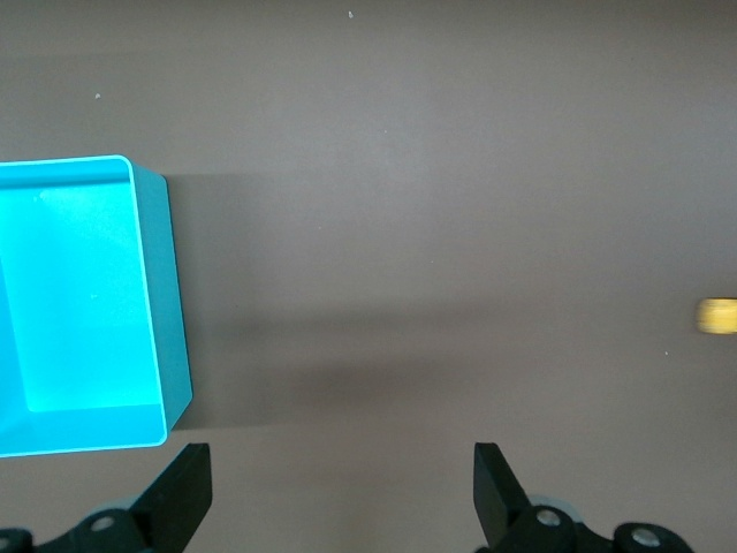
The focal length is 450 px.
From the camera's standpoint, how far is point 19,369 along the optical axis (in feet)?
1.870

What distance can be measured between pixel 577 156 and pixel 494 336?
247 millimetres

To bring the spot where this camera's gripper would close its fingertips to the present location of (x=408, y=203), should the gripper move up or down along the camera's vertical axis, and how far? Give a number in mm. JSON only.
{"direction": "up", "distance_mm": 158}

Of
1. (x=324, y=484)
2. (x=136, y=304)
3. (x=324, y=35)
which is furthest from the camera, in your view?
(x=324, y=484)

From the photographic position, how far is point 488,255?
0.562 m

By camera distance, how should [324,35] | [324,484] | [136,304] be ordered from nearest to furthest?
1. [324,35]
2. [136,304]
3. [324,484]

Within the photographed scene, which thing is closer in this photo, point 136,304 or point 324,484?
point 136,304

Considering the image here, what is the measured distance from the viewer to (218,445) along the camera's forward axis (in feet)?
1.959

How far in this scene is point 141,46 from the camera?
517 mm

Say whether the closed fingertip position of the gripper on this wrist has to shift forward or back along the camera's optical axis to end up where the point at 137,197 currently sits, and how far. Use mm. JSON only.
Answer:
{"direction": "forward", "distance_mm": 290}

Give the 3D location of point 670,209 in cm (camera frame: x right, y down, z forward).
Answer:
(37.5, -9.1, 55.6)

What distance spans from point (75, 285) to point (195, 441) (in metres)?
0.254

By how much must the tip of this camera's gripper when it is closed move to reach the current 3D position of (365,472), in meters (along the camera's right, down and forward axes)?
(0.001, 0.199, 0.442)

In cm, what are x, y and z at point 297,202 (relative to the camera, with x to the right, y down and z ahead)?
(-9.1, -9.7, 54.8)

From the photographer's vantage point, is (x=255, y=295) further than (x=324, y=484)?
No

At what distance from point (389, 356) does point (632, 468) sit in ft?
1.229

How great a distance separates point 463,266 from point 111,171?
421mm

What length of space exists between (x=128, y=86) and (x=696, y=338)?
0.781 meters

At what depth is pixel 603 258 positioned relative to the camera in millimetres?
565

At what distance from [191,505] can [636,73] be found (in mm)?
628

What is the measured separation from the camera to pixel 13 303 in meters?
0.560

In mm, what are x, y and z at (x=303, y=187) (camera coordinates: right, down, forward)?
(-84, -115, 546)

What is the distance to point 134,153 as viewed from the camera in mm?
536

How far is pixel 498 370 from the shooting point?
1.923 ft

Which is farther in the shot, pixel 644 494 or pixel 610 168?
pixel 644 494

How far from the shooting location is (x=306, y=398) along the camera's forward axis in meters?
0.589

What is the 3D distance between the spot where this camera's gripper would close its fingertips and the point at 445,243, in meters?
0.422
